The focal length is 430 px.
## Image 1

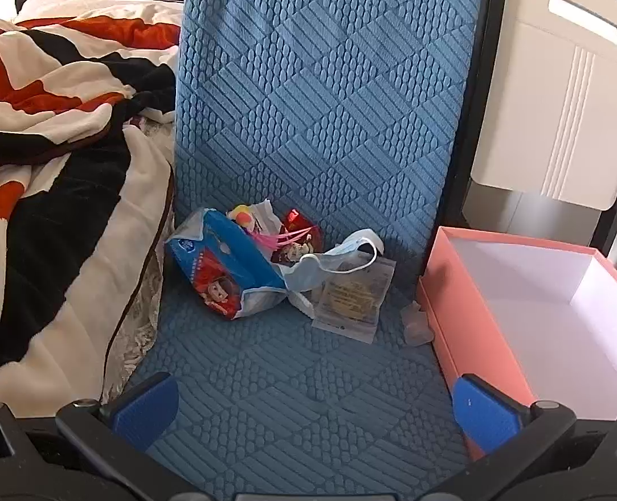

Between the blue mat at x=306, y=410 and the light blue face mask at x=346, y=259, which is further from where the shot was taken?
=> The light blue face mask
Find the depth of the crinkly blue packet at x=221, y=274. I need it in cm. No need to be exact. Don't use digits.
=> Fifty-four centimetres
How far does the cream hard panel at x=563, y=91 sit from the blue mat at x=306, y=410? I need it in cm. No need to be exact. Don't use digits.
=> Fifty-five centimetres
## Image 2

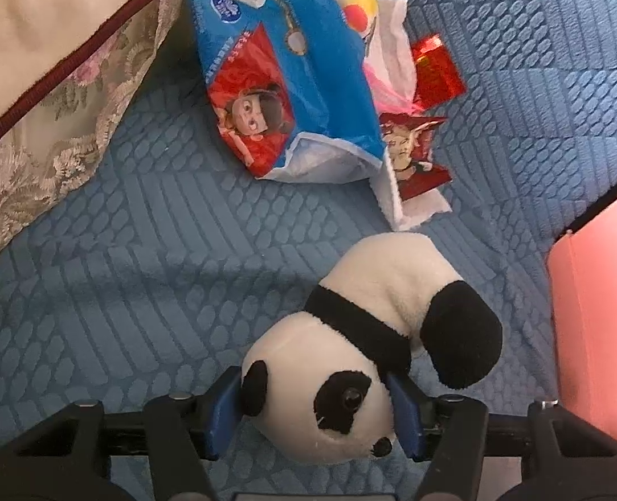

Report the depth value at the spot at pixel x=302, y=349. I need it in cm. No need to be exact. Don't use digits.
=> Thirteen centimetres
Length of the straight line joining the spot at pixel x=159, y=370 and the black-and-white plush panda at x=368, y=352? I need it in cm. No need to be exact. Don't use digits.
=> Ten centimetres
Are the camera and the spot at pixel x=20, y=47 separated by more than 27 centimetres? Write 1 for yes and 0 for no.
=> 0
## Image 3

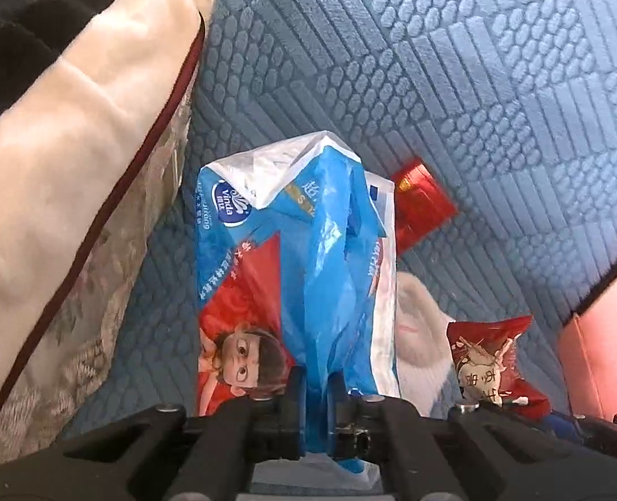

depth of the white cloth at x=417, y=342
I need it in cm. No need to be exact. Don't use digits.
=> Twenty-nine centimetres
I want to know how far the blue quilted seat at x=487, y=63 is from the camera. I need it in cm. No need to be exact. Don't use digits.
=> Twenty-four centimetres
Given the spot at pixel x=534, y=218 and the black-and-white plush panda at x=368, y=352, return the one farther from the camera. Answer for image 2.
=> The spot at pixel x=534, y=218
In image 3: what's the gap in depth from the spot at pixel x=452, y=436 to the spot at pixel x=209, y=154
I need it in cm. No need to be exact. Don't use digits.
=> Twenty-two centimetres
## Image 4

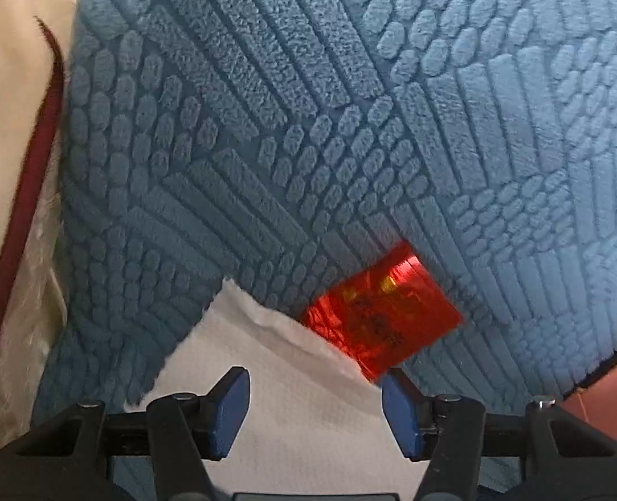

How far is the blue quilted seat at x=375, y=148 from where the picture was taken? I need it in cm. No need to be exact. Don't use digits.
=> Sixteen centimetres
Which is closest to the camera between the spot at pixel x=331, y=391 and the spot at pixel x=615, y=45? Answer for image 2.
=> The spot at pixel x=331, y=391
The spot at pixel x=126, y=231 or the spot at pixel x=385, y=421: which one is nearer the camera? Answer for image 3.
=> The spot at pixel x=385, y=421
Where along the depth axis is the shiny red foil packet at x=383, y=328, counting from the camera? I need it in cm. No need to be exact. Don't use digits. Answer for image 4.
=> Twenty-two centimetres
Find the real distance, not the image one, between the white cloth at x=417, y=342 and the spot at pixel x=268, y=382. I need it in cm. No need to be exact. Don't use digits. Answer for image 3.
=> Nineteen centimetres
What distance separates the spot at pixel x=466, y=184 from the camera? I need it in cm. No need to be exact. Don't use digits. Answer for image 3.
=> Thirty-one centimetres
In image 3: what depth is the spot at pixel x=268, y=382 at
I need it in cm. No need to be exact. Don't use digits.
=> Thirteen centimetres
